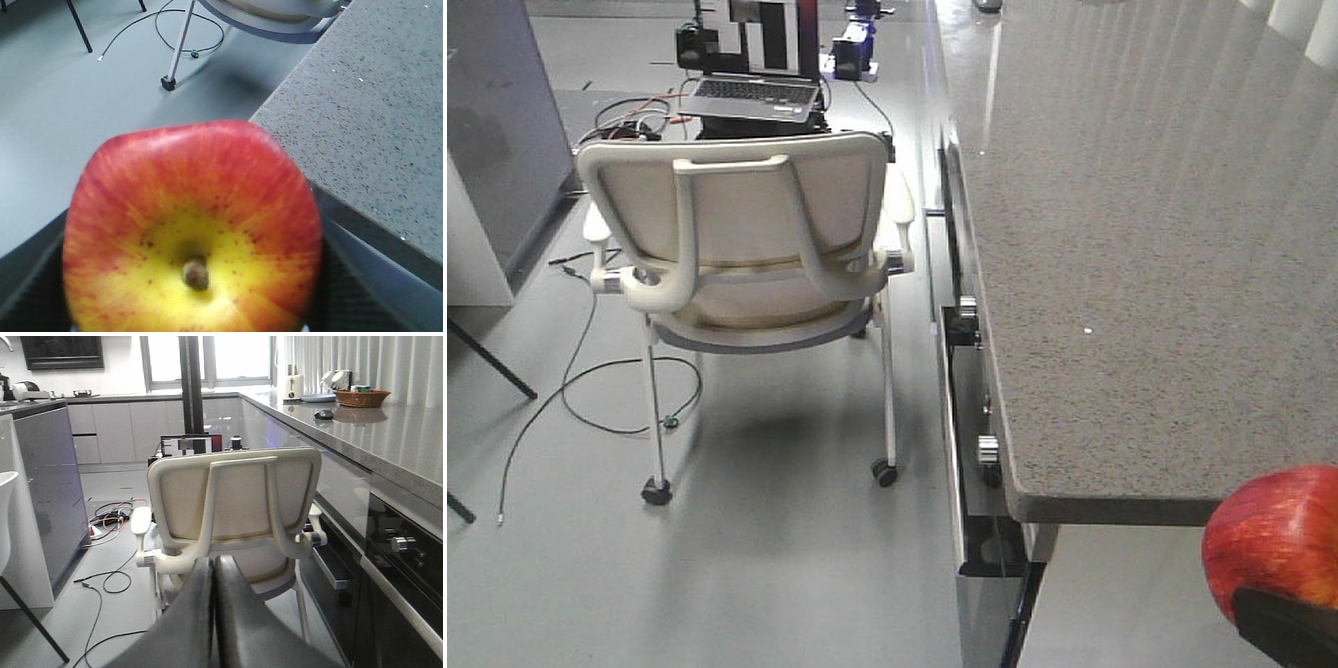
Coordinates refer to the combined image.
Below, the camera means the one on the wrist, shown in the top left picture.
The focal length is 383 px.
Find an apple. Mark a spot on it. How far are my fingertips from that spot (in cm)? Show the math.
Where the fingertips would meet: at (195, 228), depth ≈ 12.0 cm
Apple: at (195, 233), depth ≈ 8.8 cm
Ahead = object depth - fingertip depth = 8.8 - 12.0 = -3.2 cm
Right of the fingertips ≈ 0.0 cm
Down from the fingertips ≈ -0.7 cm
Total distance = √(ahead² + right² + down²) = √((-3.2)² + 0.0² + (-0.7)²) = 3.3 cm
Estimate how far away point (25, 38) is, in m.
1.664
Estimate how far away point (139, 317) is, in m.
0.081
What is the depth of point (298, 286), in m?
0.074
